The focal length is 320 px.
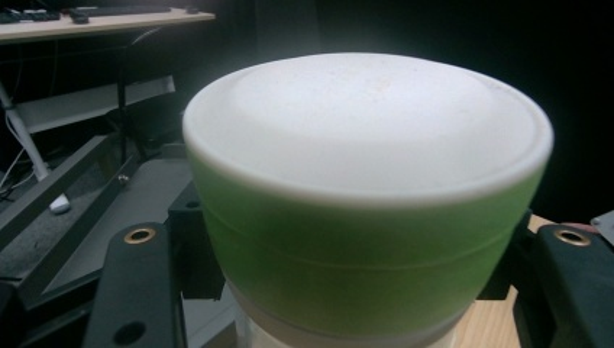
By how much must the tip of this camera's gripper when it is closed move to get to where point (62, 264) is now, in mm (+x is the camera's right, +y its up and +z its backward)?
(-189, -59, -115)

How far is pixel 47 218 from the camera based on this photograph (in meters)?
1.361

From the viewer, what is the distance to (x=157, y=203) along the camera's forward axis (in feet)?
0.968

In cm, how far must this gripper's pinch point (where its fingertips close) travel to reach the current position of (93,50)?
211.2

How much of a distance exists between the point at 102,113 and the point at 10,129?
38.6 centimetres

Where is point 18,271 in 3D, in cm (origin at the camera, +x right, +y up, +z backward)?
(-105.7, -35.6, -114.3)

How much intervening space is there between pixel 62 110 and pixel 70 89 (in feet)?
0.688

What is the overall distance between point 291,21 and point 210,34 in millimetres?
573

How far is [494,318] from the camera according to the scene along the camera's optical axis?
25.1cm

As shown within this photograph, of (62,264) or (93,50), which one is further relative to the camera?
(93,50)

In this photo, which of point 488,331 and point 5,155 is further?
point 5,155

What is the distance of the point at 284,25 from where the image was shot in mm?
1158

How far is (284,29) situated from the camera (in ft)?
3.830

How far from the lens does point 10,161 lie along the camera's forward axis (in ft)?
5.427

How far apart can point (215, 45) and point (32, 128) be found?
3.243ft

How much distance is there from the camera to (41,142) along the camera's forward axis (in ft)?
5.761

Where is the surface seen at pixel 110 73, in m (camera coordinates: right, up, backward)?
(-1.148, 0.590, -1.823)

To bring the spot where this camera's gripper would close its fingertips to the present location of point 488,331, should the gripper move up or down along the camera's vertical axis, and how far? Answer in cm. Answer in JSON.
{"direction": "down", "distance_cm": 11.5}

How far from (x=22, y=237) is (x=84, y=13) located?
940mm

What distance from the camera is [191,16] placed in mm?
1344

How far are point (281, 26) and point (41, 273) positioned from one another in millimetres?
1134

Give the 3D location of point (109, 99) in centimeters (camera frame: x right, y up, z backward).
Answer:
(-110.2, 41.7, -173.8)

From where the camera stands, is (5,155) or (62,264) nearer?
(62,264)

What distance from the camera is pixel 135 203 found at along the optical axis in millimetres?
291
